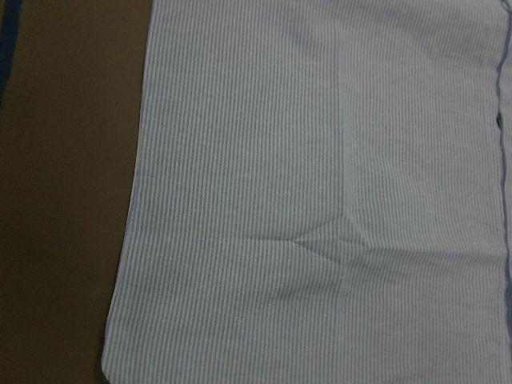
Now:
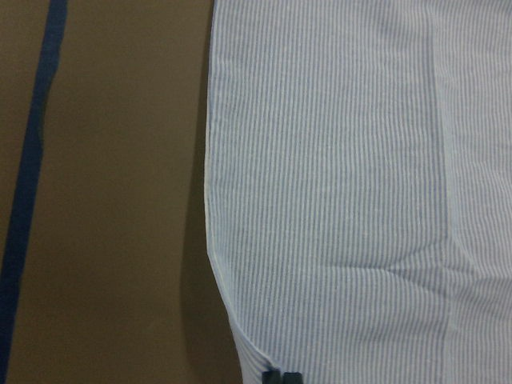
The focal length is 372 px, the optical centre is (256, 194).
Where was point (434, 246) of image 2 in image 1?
[332, 222]
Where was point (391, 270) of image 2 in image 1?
[297, 241]
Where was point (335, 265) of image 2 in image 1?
[250, 237]
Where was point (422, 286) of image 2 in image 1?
[322, 255]
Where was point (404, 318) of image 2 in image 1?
[305, 280]
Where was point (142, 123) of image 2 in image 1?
[85, 120]
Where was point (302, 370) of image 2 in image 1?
[219, 323]
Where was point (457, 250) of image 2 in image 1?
[351, 226]
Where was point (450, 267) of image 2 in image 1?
[344, 239]
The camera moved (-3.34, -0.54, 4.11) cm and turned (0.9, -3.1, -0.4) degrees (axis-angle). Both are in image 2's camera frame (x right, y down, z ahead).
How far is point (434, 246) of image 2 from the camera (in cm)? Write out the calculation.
In image 1: (332, 222)
Lens distortion: small
Corrected for the turn = (332, 222) rotated by (-0.9, 3.1, 0.4) degrees = (353, 229)
Shift in x = 353 - 434 = -81 px
Pixels from centre = 353 - 256 = 97 px
Depth = (focal length * move right - pixels from centre * move ahead) / shift = (372 * (-3.34) - 97 * 4.11) / (-81) = (-1242.48 - 398.67) / (-81) = -1641.15 / (-81) = 20.3 cm
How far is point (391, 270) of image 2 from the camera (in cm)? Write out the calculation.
In image 1: (297, 241)
Lens distortion: small
Corrected for the turn = (297, 241) rotated by (-0.9, 3.1, 0.4) degrees = (317, 248)
Shift in x = 317 - 391 = -74 px
Pixels from centre = 317 - 256 = 61 px
Depth = (focal length * move right - pixels from centre * move ahead) / shift = (372 * (-3.34) - 61 * 4.11) / (-74) = (-1242.48 - 250.71) / (-74) = -1493.19 / (-74) = 20.2 cm
